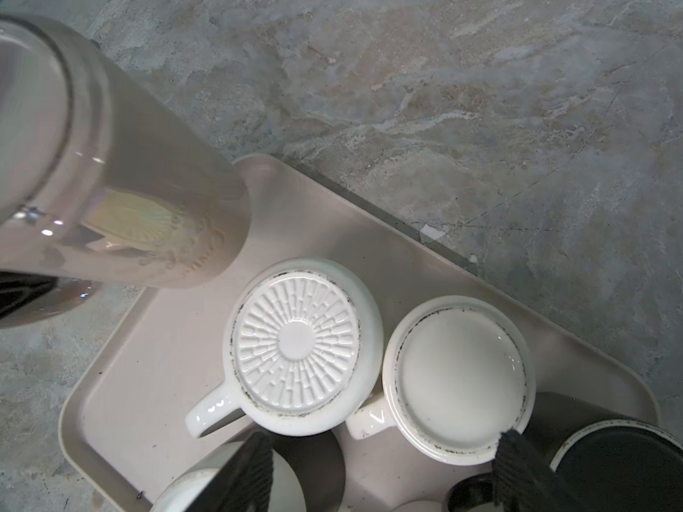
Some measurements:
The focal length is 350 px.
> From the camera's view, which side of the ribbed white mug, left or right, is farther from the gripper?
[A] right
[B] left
B
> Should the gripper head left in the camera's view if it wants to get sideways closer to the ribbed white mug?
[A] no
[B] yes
B
